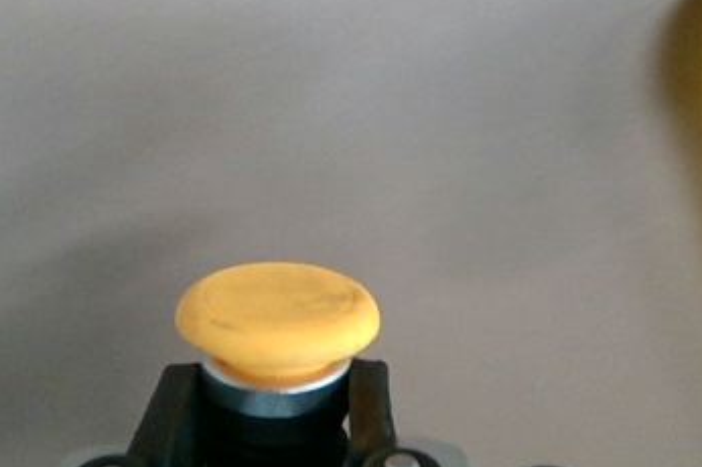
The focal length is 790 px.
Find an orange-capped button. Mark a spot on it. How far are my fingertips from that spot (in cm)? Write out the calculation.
Where the fingertips would meet: at (273, 405), depth: about 16.4 cm
Orange-capped button: at (283, 323), depth: about 14.4 cm
Ahead = object depth - fingertip depth = 14.4 - 16.4 = -2.0 cm
Right of the fingertips: about 0.3 cm
Down from the fingertips: about -2.2 cm
Straight-line distance = sqrt(ahead^2 + right^2 + down^2) = sqrt((-2.0)^2 + 0.3^2 + (-2.2)^2) = 3.0 cm
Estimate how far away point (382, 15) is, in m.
0.287
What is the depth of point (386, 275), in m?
0.304
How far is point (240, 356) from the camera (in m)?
0.140
